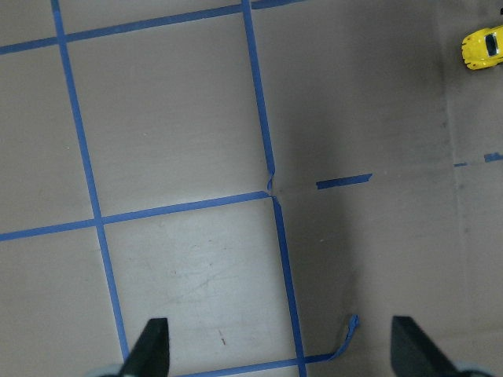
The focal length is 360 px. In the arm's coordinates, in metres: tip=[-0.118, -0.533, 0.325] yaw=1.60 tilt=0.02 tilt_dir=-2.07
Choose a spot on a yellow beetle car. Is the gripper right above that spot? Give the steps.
Yellow beetle car: pixel (482, 46)
Going straight down, the gripper lands at: (266, 208)
Error right in the picture ≈ 0.259 m
Error up in the picture ≈ 0.197 m
Picture right, in the arm's axes = (cos(yaw), sin(yaw)) = (cos(1.60), sin(1.60)) = (-0.029, 1.000)
Picture up, in the arm's axes = (-sin(yaw), cos(yaw)) = (-1.000, -0.029)
Move = error right × picture right + error up × picture up = 0.259 × (-0.029, 1.000) + 0.197 × (-1.000, -0.029) = (-0.205, 0.253) m
Goal = tip + move = (-0.118, -0.533) + (-0.205, 0.253) = (-0.323, -0.280) m
Distance to move = √((-0.205)² + 0.253²) = 0.326 m
Lined up (within 0.02 m)? 0.326 ≥ 0.02, so no
